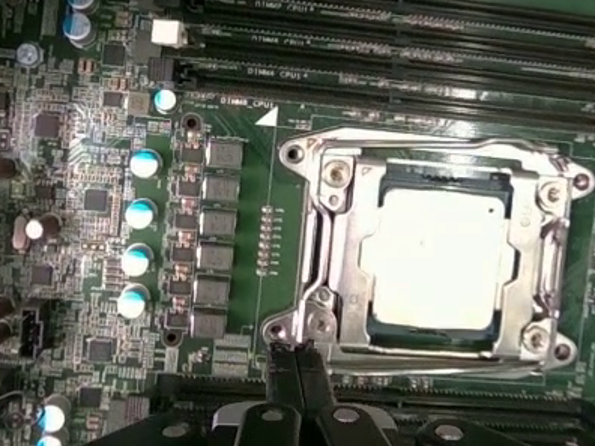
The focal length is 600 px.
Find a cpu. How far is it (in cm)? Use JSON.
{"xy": [434, 257], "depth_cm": 18.4}
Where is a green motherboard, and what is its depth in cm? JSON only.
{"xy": [87, 179], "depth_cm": 18.3}
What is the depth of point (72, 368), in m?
0.185
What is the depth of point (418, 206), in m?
0.183
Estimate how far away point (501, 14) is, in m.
0.189
